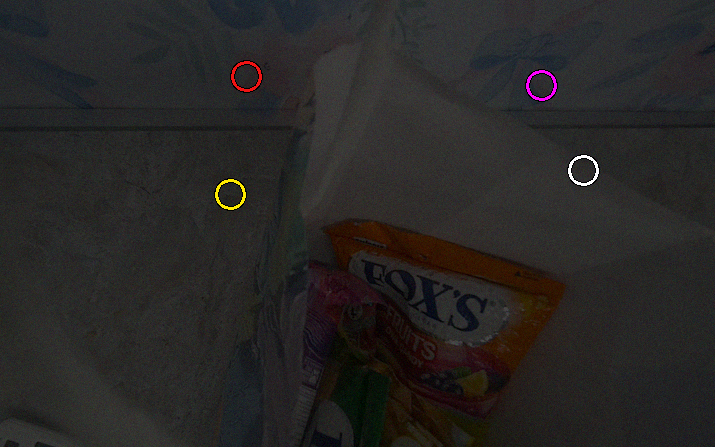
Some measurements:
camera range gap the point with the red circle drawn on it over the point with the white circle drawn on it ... 10.0 inches
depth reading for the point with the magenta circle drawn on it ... 21.3 inches
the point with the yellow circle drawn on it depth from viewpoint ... 14.4 inches
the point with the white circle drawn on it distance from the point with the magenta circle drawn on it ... 18.0 inches
